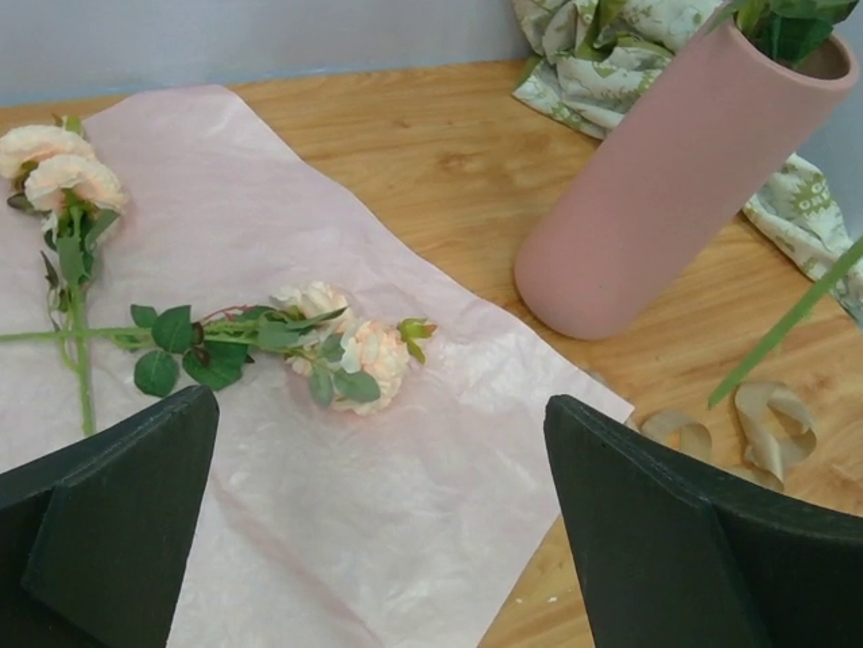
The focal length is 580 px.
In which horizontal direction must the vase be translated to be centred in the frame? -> left
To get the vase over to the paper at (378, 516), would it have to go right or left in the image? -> left
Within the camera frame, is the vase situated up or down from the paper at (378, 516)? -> up
